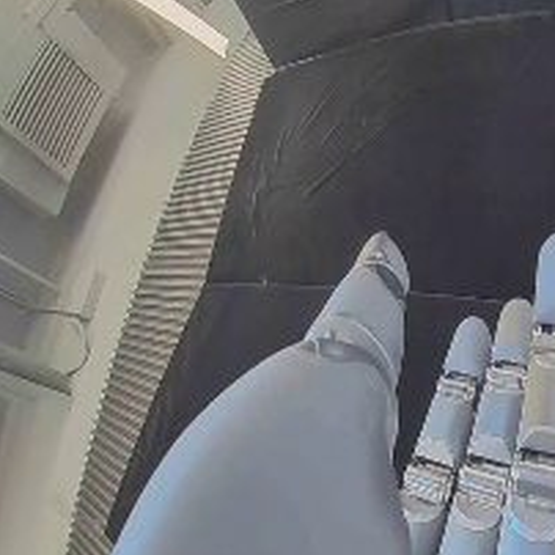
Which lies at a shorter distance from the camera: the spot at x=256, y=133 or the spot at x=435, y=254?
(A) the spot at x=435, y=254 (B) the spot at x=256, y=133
A
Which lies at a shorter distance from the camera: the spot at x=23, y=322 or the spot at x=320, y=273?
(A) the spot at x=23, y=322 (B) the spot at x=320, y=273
B
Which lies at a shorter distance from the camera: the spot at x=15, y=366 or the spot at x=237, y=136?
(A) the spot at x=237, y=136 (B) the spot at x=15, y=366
A
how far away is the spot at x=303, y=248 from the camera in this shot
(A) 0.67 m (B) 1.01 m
B
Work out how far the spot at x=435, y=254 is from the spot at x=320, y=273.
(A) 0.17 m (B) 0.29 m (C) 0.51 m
B
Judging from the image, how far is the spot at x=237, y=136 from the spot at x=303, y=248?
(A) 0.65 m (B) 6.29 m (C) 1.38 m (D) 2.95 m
A
